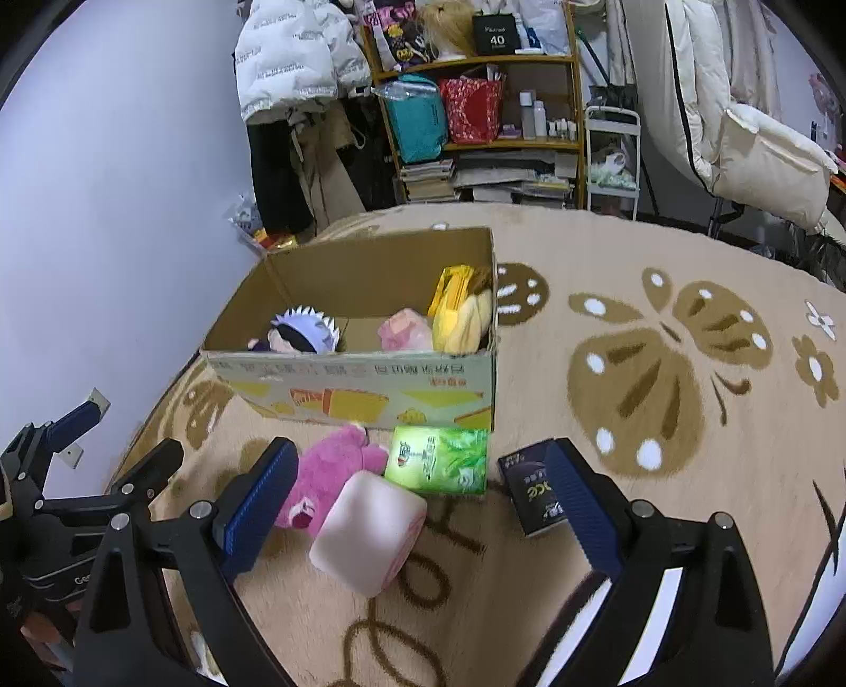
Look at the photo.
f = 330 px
Question: If the image were displayed upside down on a monitor, which of the pale pink cushion block located at (370, 529) or the yellow plush would a viewer see further up the screen?
(A) the yellow plush
(B) the pale pink cushion block
Answer: B

Question: Ranking the objects by how close they appear to the image's bottom edge, closest first, does the green tissue pack rank above the yellow plush?
(A) yes
(B) no
Answer: A

